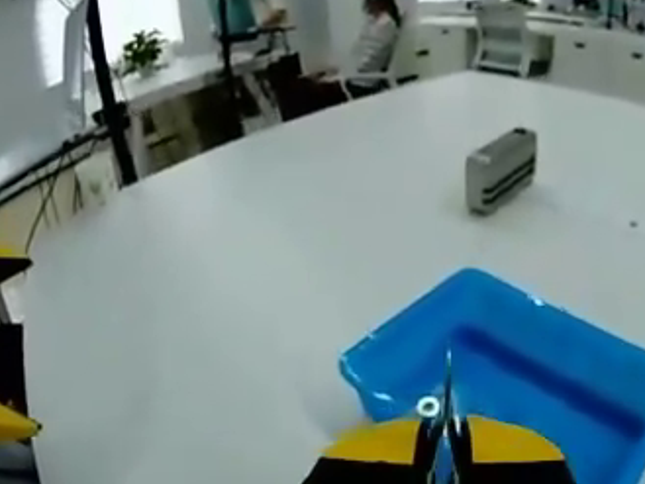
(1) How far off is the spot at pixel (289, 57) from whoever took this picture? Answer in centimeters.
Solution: 245.9 centimeters
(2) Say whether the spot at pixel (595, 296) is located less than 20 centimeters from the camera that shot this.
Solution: no
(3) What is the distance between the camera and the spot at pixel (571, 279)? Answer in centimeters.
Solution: 31.3 centimeters
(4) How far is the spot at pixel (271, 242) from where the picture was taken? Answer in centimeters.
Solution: 45.5 centimeters
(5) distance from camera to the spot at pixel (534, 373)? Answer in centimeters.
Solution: 24.3 centimeters
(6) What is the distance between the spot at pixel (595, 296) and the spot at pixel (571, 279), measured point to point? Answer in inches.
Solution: 1.2 inches
